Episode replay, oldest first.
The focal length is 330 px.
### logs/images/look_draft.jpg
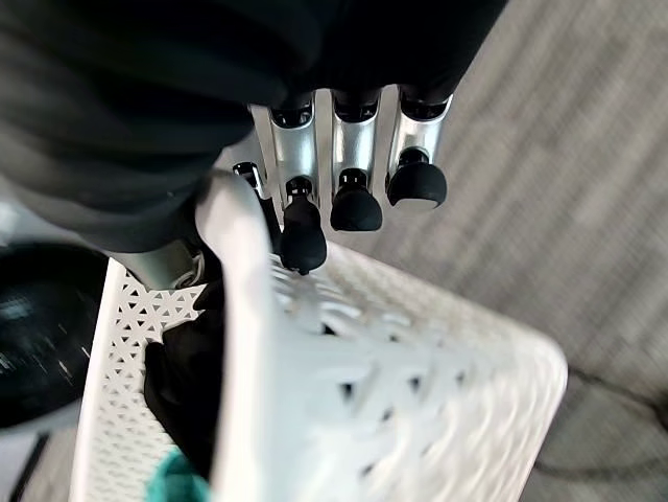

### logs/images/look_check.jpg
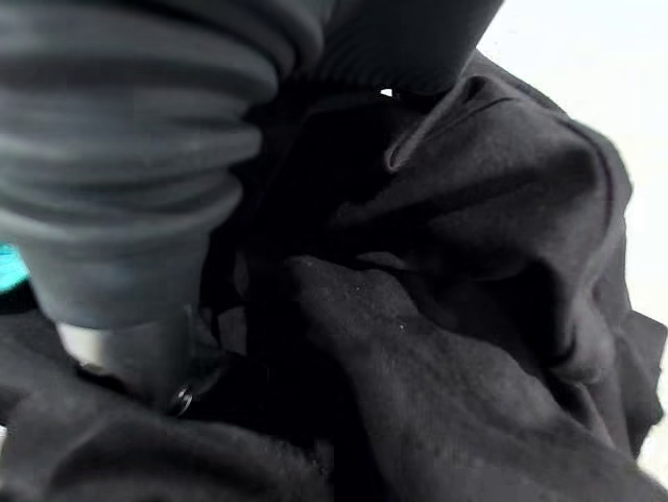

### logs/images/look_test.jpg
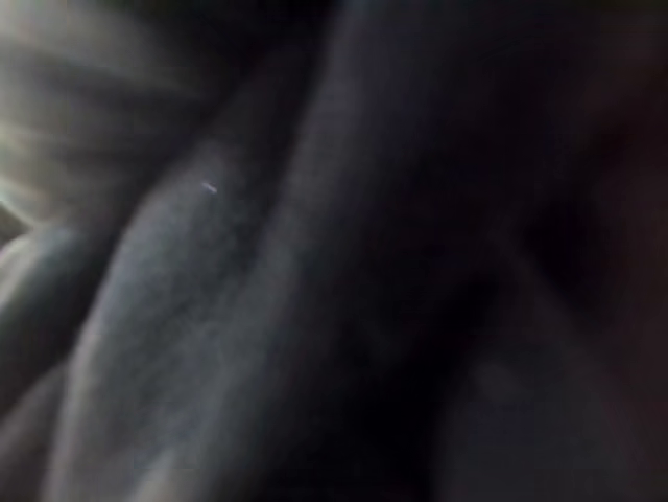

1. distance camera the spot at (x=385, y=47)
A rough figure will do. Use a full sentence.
The distance between the lens and the spot at (x=385, y=47) is 8 cm.
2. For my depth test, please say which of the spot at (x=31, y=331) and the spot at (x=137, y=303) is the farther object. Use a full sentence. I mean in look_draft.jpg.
Comparing the spot at (x=137, y=303) and the spot at (x=31, y=331), the more distant object is the spot at (x=31, y=331).
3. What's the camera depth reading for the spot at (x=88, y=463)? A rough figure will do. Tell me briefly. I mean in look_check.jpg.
The scene depth at the spot at (x=88, y=463) is 7 cm.
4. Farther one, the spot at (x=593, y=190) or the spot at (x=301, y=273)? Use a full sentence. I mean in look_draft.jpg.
Between the spot at (x=593, y=190) and the spot at (x=301, y=273), the greater distance from the camera belongs to the spot at (x=593, y=190).
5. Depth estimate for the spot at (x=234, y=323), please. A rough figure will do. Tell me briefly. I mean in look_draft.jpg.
The spot at (x=234, y=323) is at a depth of 8 cm.
